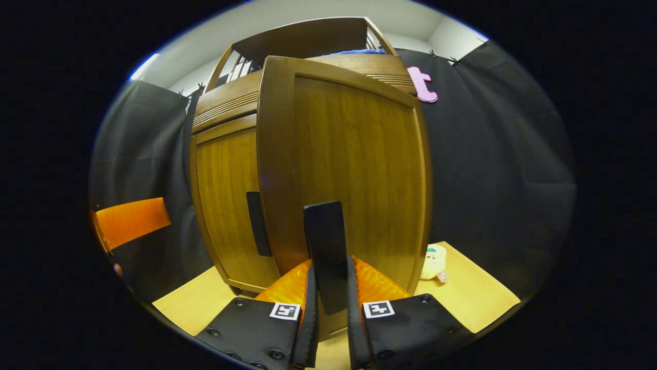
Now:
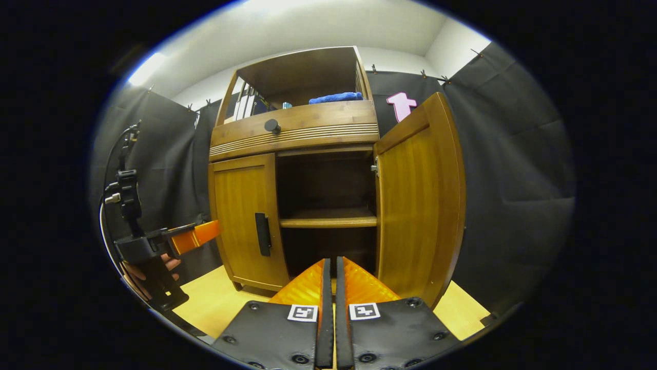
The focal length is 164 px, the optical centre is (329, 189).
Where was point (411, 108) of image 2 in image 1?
[426, 82]
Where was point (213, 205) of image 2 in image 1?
[196, 188]
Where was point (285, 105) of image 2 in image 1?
hidden
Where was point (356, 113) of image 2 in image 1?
[381, 66]
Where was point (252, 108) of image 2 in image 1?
[247, 72]
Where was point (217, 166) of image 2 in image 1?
[201, 137]
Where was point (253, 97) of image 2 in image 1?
[249, 63]
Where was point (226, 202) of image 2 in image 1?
[210, 182]
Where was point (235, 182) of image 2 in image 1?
[221, 154]
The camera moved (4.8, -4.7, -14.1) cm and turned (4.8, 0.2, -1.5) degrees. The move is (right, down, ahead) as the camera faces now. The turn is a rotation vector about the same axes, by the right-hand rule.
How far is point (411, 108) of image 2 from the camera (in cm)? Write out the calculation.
Same point in image 1: (426, 82)
Lens distortion: too large to triangulate
Depth ≈ 82.9 cm
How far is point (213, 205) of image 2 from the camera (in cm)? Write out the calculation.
Same point in image 1: (196, 188)
Lens distortion: too large to triangulate
Depth ≈ 47.2 cm
